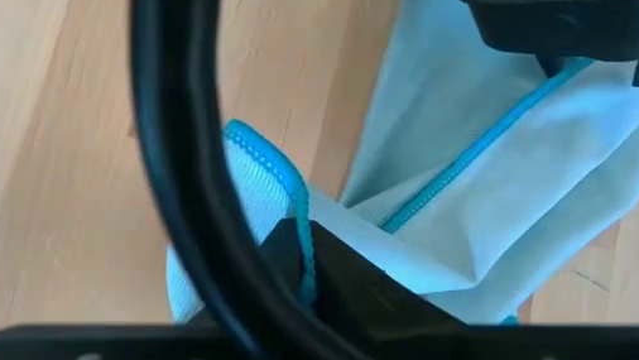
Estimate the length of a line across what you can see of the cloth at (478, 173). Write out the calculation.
True span ≈ 14.2 cm
Endpoints: (383, 65), (559, 265)
Span in the image = √((559 - 383)² + (265 - 65)²) = 266 px
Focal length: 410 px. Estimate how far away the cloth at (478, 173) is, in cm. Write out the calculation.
Distance = focal length · true span / span in the image = 410 · 14.2 / 266 = 21.9 cm
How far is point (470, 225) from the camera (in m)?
0.20
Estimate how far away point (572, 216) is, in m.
0.22
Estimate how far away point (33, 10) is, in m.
0.20
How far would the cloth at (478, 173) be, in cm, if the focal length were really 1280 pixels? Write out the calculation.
Distance = focal length · true span / span in the image = 1280 · 14.2 / 266 = 68.3 cm
